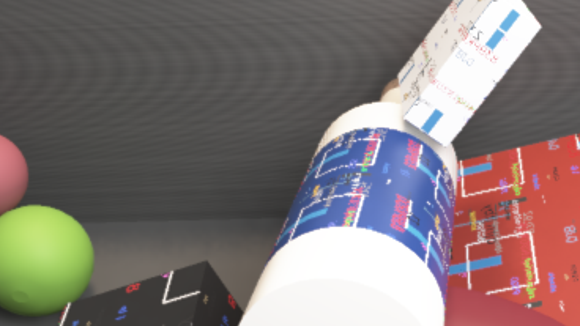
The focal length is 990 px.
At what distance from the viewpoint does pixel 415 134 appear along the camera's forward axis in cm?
48.0

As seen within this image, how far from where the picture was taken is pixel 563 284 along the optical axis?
0.507m

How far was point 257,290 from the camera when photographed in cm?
36.8

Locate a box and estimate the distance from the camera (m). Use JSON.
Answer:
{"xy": [464, 57], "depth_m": 0.461}

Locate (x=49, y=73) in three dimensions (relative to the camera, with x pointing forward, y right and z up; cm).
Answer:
(65.8, -15.3, 5.7)

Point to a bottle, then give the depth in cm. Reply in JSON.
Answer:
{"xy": [355, 287], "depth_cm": 34.3}

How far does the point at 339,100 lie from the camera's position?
2.126 feet

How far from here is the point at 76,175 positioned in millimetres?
706

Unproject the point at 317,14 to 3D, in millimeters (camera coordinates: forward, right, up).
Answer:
(614, 17, 90)

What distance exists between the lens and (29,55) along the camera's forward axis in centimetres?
65.2

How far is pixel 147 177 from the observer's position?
0.701 metres

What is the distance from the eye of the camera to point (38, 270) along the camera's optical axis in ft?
2.010
